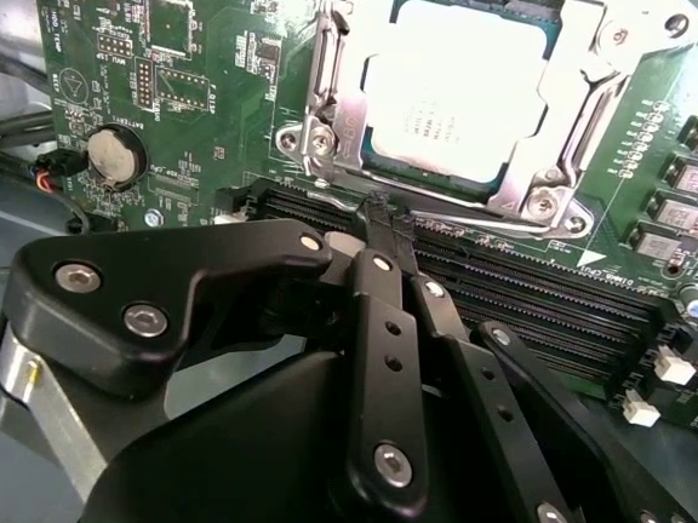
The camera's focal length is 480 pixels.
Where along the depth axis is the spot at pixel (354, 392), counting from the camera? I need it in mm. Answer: Approx. 73 millimetres.
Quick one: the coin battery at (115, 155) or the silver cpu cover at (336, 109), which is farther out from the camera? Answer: The coin battery.
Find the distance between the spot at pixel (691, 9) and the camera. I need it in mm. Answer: Approx. 114 millimetres.
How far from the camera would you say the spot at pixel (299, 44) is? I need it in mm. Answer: Approx. 143 millimetres.
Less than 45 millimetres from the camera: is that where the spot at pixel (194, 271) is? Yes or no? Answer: No.
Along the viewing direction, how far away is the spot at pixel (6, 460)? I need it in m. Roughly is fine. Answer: Approx. 0.12 metres.
